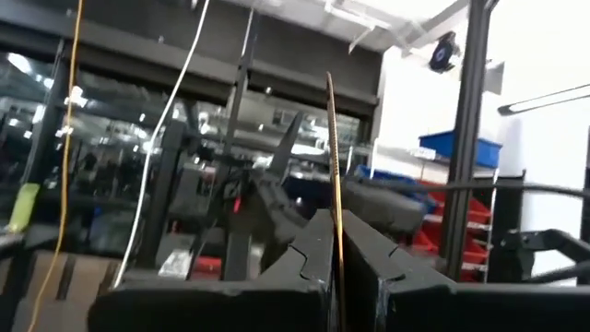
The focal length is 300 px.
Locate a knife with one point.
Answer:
(334,175)

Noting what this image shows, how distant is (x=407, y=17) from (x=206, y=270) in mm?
3164

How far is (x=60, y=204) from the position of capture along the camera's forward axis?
2626mm

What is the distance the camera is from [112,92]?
304.4cm

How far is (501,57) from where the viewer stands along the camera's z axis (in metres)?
3.123

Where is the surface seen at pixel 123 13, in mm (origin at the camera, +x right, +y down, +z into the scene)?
(-1700, -1516, 2874)

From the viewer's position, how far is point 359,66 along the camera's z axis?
3.548 m

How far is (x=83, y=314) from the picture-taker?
2.271 m

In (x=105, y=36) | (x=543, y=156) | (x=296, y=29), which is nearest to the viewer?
(x=543, y=156)

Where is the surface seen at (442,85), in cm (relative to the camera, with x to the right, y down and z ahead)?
(153.8, -88.5, 313.6)

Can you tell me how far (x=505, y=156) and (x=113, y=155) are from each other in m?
3.782

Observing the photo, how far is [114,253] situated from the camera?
2.874m

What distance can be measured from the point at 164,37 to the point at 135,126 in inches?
37.71

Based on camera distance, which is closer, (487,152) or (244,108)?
(487,152)

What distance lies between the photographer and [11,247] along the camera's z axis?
1353 mm

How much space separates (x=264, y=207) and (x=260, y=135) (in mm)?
3126

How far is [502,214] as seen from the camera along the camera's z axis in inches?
98.92

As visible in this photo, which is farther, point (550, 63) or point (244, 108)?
point (244, 108)
